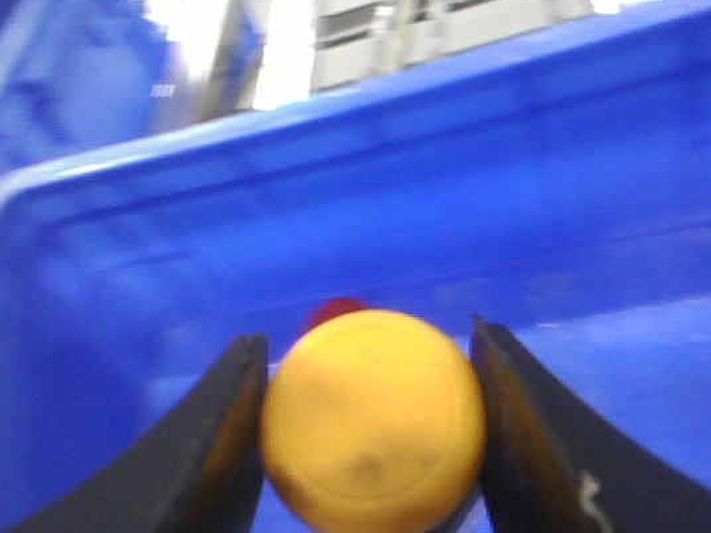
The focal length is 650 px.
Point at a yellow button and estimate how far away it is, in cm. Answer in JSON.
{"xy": [374, 420], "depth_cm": 10.4}
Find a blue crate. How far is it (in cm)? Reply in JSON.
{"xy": [571, 182], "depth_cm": 33.6}
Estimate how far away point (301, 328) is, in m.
0.42
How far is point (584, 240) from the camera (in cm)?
37.7
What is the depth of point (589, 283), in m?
0.37
